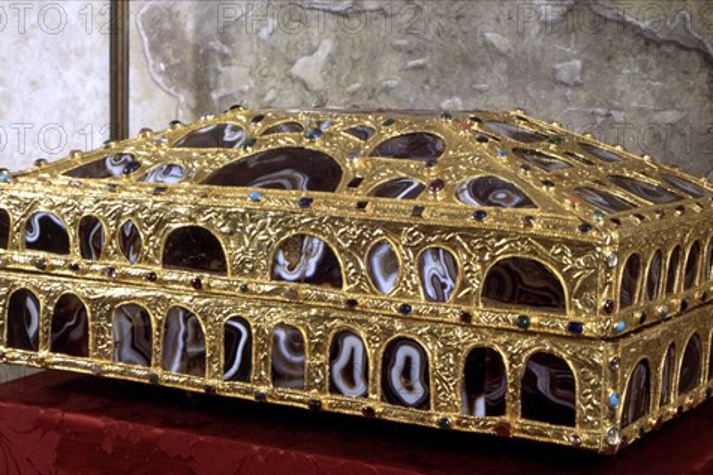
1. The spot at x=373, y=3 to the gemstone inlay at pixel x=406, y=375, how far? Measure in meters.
Approximately 0.52 m
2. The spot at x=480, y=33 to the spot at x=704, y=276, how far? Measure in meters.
Approximately 0.40 m
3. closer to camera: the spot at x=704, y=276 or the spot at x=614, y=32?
The spot at x=704, y=276
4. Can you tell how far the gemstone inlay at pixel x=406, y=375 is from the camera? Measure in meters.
Approximately 1.17 m
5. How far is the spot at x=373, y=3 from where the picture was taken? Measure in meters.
Approximately 1.60 m
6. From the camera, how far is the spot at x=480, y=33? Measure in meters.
Approximately 1.55 m
